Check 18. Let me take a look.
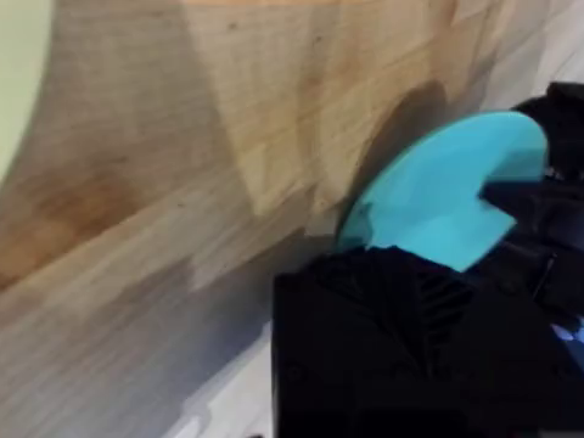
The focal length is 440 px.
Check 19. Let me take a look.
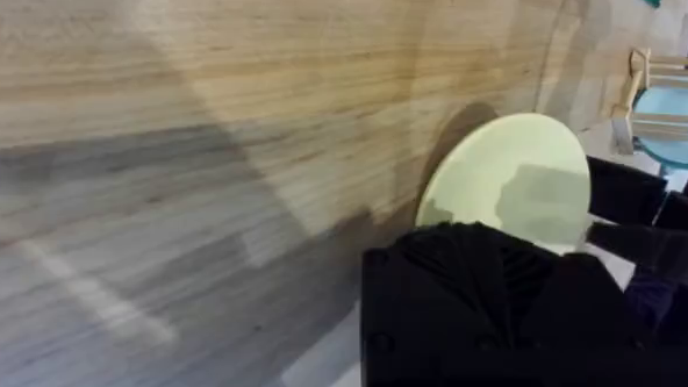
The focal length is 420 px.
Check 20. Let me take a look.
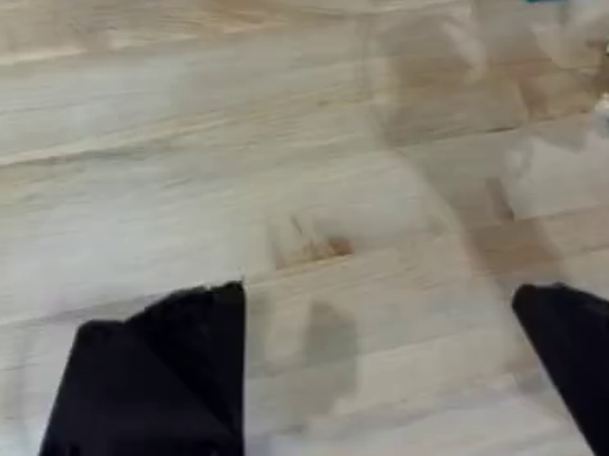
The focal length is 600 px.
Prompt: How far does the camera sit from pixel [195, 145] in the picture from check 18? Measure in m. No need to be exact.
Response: Approx. 0.10 m

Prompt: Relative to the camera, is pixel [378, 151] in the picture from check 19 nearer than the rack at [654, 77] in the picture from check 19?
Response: Yes

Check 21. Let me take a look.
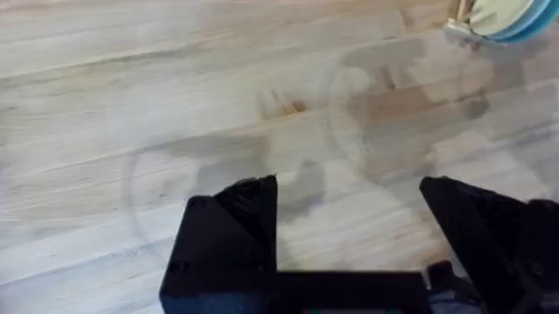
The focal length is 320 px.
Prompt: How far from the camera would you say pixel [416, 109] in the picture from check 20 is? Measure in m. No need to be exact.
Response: Approx. 0.60 m

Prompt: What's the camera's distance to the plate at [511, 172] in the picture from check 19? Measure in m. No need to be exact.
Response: Approx. 0.21 m

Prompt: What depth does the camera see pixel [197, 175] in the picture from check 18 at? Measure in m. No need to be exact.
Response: Approx. 0.11 m

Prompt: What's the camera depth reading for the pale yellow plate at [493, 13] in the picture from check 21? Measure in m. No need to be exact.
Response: Approx. 0.51 m

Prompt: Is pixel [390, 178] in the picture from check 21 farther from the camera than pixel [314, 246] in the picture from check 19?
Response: Yes

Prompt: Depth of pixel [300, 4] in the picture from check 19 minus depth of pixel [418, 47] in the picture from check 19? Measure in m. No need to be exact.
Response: Approx. -0.05 m

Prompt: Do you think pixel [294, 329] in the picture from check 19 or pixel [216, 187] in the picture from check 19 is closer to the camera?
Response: Pixel [216, 187] in the picture from check 19

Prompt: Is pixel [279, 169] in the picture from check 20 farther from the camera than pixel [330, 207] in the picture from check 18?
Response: Yes

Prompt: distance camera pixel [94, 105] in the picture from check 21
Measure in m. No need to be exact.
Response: Approx. 0.46 m

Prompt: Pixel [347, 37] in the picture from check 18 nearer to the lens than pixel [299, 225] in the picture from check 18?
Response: Yes

